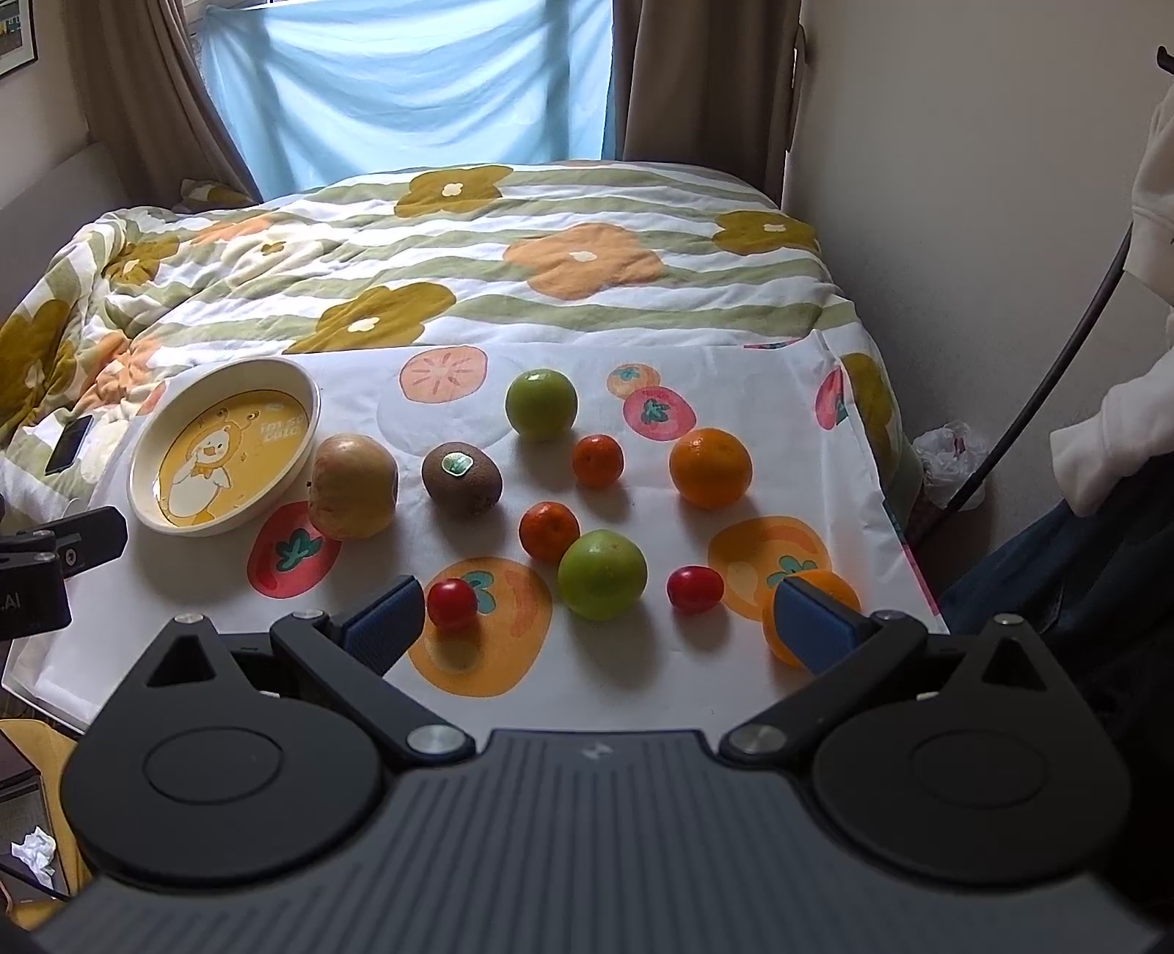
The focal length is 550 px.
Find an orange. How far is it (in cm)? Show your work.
Pixel: (711, 468)
Endpoints: (700, 428), (721, 507)
Size in pixels = √((721 − 700)² + (507 − 428)²) = 82 px
Actual size ≈ 5.5 cm
Distance from the camera = focal length × actual size ÷ size in pixels = 550 × 5.5 ÷ 82 = 36.9 cm
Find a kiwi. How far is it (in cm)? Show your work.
Pixel: (462, 478)
Endpoints: (433, 500), (489, 458)
Size in pixels = √((489 − 433)² + (500 − 458)²) = 70 px
Actual size ≈ 4.8 cm
Distance from the camera = focal length × actual size ÷ size in pixels = 550 × 4.8 ÷ 70 = 37.7 cm
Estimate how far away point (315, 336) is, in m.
0.819
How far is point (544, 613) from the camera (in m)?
0.328
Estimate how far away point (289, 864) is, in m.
0.033
